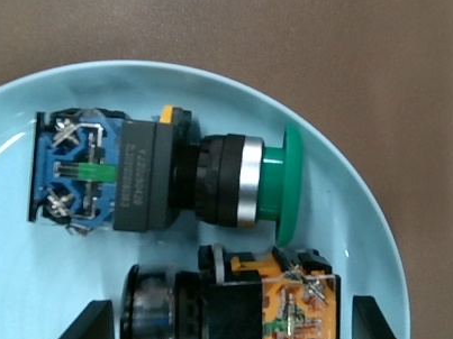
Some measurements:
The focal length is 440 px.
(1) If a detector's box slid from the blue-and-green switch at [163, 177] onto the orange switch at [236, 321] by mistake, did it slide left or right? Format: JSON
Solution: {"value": "right"}
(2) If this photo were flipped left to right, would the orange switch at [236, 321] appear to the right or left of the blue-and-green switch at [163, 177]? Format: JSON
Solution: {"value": "left"}
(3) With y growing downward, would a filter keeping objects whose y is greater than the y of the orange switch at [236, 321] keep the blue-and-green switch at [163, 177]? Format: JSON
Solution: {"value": "no"}
